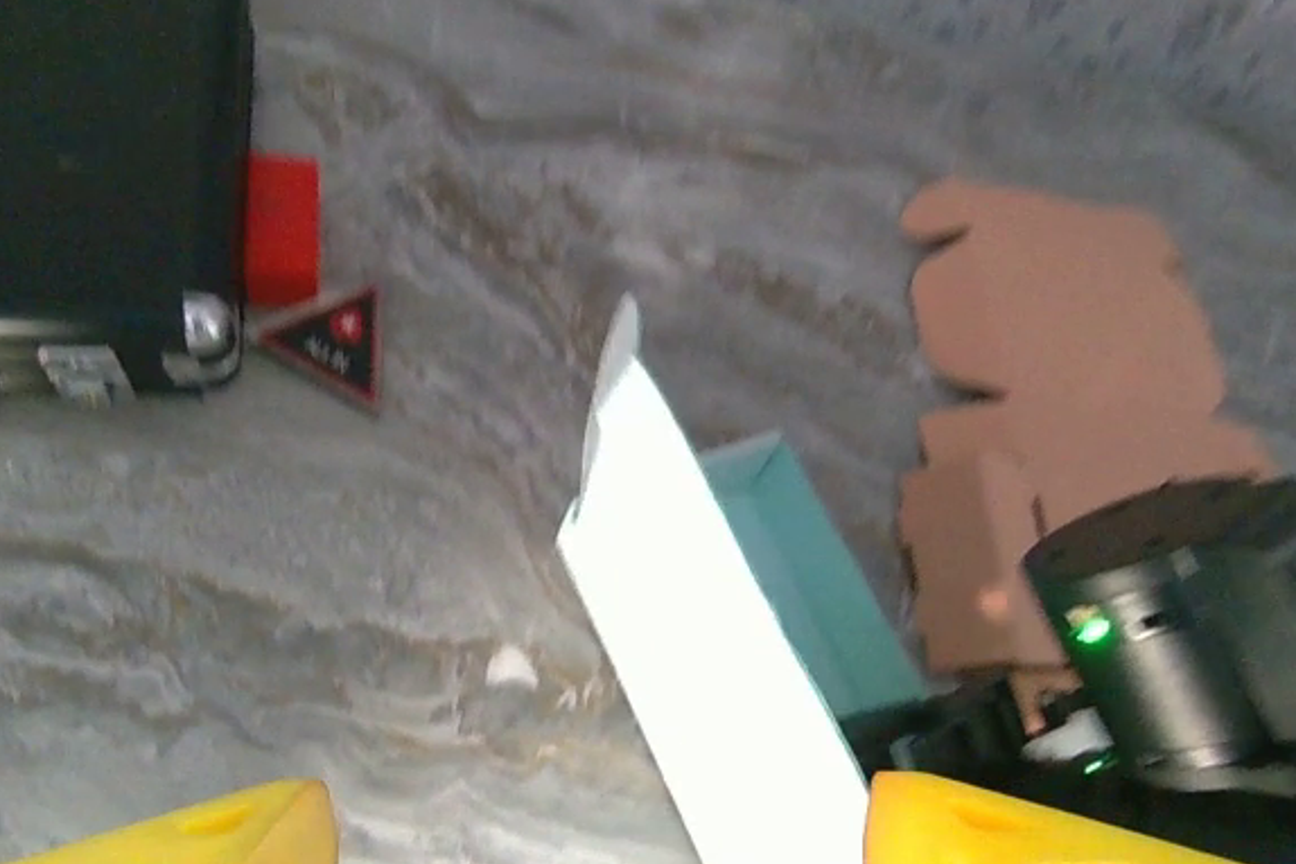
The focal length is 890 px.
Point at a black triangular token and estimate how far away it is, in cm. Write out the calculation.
Position in the image: (330, 344)
Edge pixels: (265, 349), (380, 349)
Apparent size = 380 - 265 = 115 px
Actual size ≈ 4.8 cm
Depth = focal length × actual size / apparent size = 890 × 4.8 / 115 = 37.1 cm
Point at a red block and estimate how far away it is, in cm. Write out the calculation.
Position in the image: (281, 244)
Edge pixels: (282, 156), (282, 303)
Apparent size = 303 - 156 = 147 px
Actual size ≈ 6.5 cm
Depth = focal length × actual size / apparent size = 890 × 6.5 / 147 = 39.4 cm
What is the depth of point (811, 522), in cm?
39.8
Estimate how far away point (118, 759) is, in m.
0.321
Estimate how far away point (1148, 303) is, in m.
0.517
